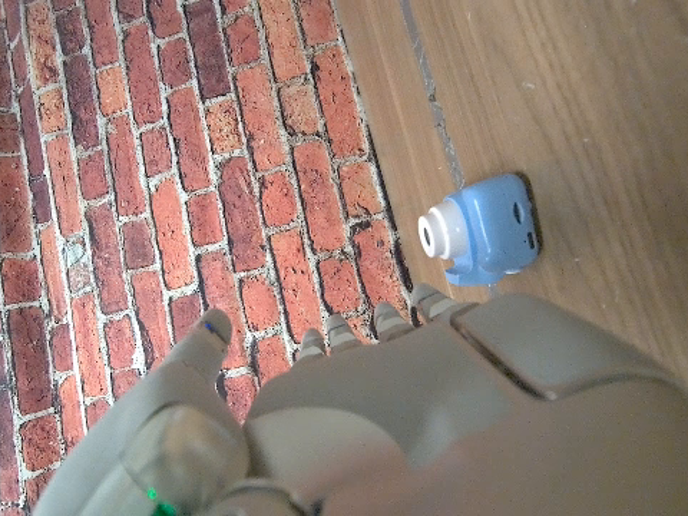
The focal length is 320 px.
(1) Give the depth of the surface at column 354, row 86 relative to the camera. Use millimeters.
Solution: 559 millimetres.
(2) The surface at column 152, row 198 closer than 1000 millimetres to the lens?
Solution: Yes.
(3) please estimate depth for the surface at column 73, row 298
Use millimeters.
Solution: 532 millimetres.
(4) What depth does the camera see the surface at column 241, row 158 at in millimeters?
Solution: 543 millimetres.
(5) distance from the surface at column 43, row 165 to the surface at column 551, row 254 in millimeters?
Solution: 816 millimetres.
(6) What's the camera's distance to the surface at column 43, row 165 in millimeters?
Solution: 562 millimetres.
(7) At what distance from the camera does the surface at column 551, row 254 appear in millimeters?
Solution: 187 millimetres.
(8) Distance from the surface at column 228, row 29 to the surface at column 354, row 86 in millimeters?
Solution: 255 millimetres.
